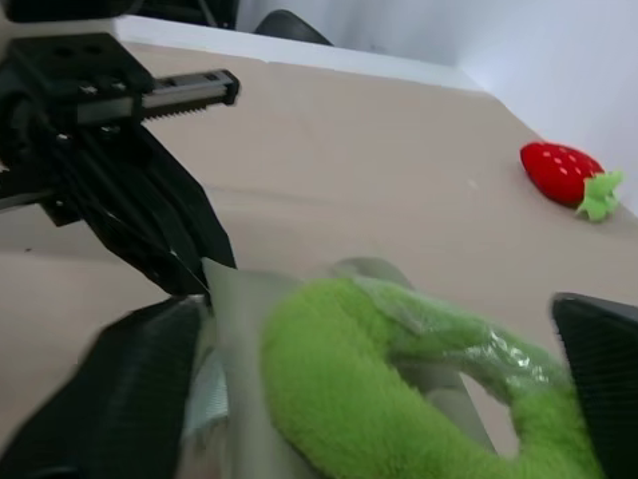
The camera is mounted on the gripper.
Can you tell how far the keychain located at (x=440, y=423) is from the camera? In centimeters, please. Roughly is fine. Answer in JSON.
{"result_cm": 8}
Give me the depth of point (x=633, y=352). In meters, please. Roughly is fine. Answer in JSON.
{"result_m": 0.08}
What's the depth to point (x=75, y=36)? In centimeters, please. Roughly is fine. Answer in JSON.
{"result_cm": 17}
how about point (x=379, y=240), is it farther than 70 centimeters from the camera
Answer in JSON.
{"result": false}
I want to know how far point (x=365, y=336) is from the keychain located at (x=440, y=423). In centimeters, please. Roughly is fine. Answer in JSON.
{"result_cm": 2}
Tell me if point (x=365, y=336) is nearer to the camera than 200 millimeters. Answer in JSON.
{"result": true}
